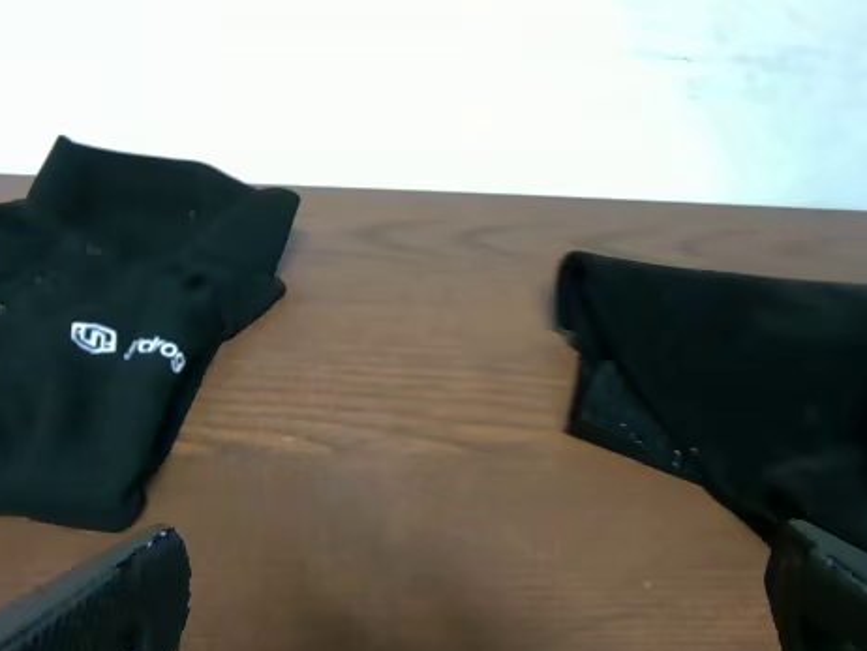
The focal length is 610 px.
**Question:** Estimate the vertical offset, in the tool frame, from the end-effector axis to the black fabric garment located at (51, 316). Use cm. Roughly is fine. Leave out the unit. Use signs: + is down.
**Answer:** 6

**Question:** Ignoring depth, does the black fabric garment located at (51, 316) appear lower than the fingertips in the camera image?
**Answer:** no

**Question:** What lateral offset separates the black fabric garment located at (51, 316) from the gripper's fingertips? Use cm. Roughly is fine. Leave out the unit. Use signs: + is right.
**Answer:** -23

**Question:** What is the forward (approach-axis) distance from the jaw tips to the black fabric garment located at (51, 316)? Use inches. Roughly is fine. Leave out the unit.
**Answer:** 9

